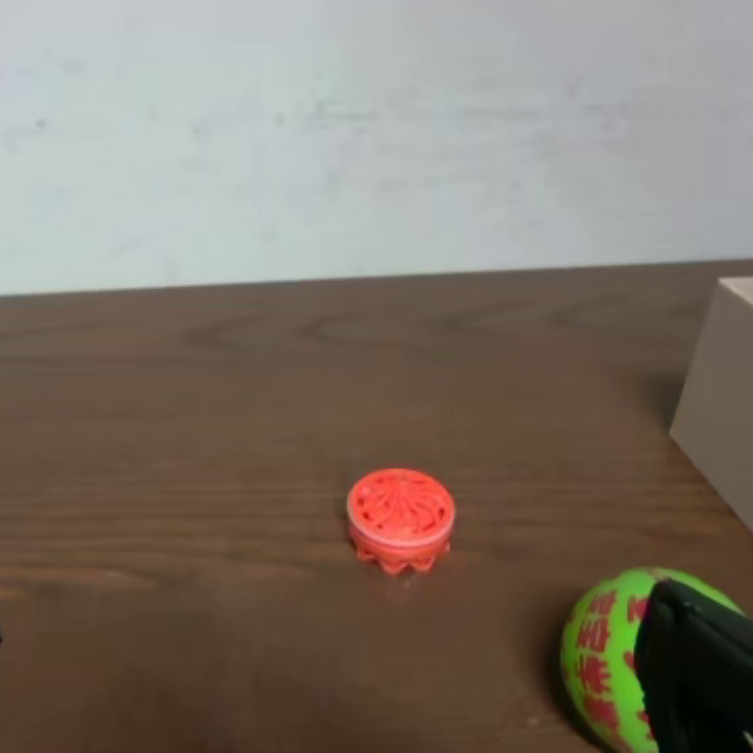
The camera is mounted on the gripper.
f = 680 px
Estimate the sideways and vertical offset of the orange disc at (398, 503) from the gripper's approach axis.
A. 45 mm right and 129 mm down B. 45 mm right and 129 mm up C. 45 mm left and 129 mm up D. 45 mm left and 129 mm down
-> A. 45 mm right and 129 mm down
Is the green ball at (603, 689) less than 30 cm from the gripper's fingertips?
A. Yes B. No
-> A. Yes
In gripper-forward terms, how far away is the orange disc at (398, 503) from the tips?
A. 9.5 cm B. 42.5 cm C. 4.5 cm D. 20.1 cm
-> D. 20.1 cm
